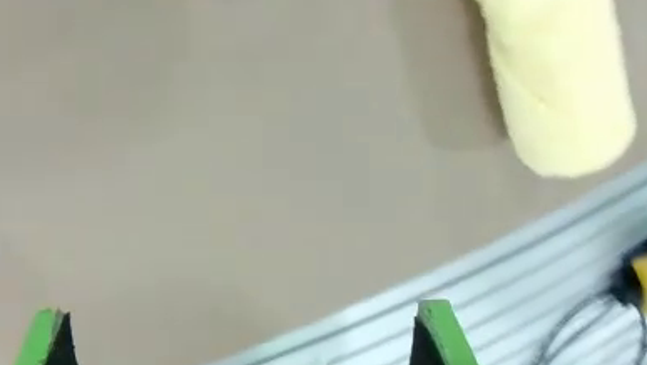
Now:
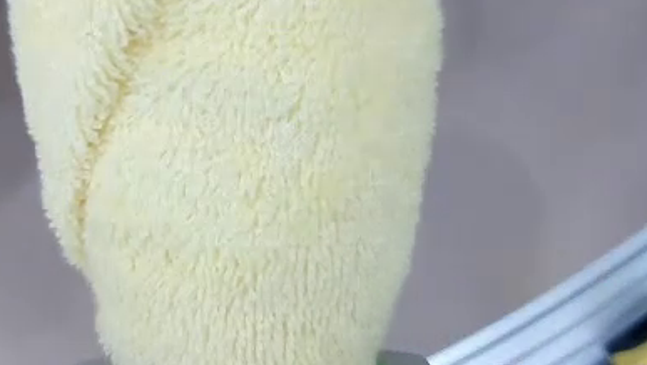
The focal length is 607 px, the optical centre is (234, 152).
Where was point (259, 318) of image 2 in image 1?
out of view
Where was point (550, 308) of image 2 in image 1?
[591, 212]
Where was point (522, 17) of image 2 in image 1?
out of view
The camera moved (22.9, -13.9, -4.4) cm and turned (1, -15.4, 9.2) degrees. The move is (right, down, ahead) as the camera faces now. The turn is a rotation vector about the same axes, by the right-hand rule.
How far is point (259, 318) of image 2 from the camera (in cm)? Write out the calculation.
Same point in image 1: out of view, so can't triangulate
Estimated depth ≈ 8.8 cm
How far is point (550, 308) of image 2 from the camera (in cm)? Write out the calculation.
Same point in image 1: (591, 212)
Lens distortion: too large to triangulate
Estimated depth ≈ 48.0 cm
